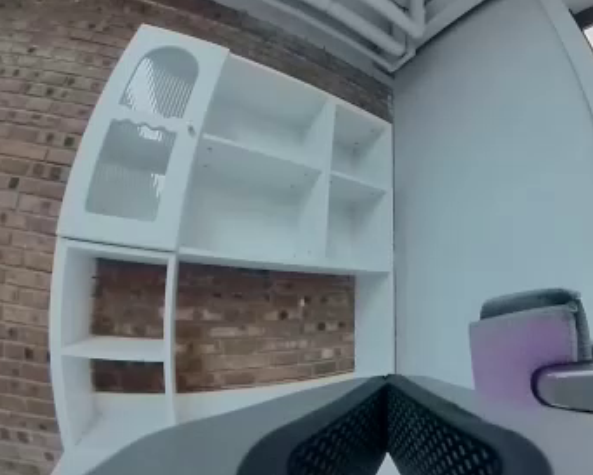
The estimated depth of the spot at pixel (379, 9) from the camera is 102.6 cm.
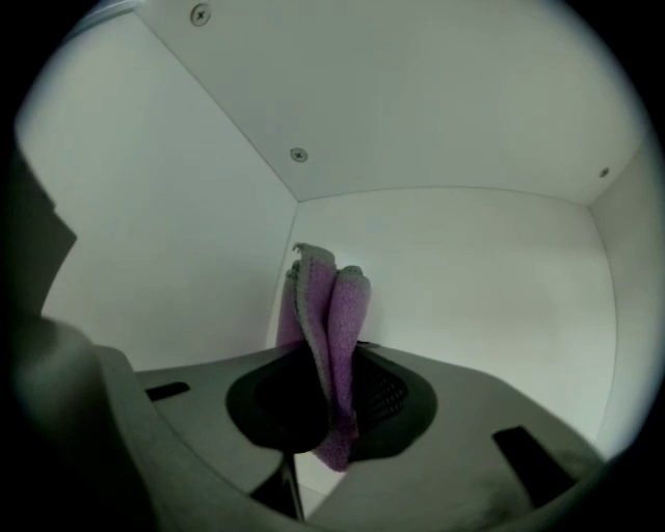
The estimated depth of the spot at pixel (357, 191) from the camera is 15.2 cm.
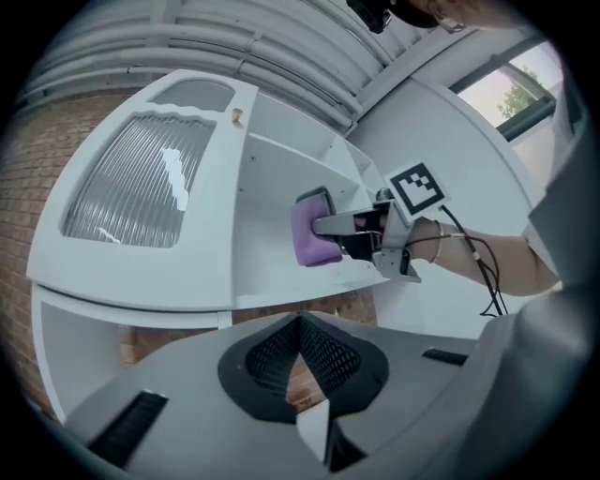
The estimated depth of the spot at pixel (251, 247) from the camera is 43.2 cm.
